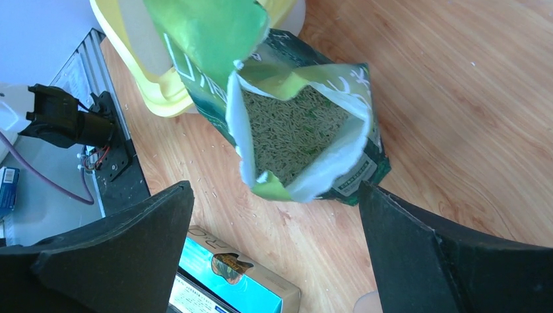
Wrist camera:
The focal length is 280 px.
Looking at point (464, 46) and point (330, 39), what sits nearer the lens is point (464, 46).
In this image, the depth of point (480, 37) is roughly 28.9 centimeters.
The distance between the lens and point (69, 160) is 63.3 centimeters.
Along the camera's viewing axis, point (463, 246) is 6.6 centimeters out.
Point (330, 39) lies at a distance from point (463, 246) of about 35.3 centimeters.
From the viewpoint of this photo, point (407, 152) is 30.6 centimeters away.
